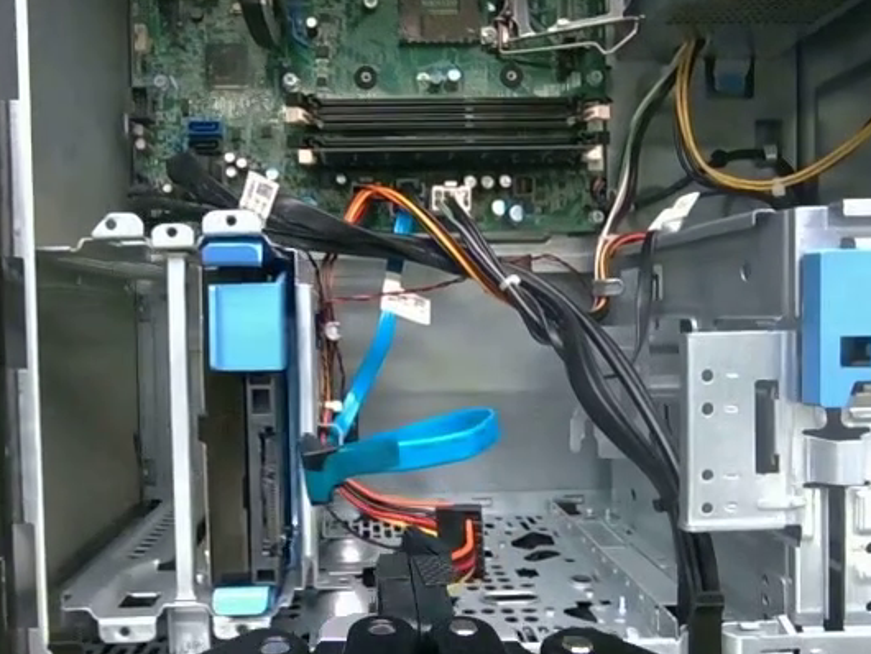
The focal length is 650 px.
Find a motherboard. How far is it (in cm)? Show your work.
Position in the image: (327, 63)
Edges: (133, 86), (608, 86)
Apparent span = 608 - 133 = 475 px
Real span ≈ 24.2 cm
Distance from the camera = focal length * real span / apparent span = 650 * 24.2 / 475 = 33.1 cm
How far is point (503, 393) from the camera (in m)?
0.357
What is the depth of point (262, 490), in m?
0.203
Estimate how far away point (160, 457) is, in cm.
35.1
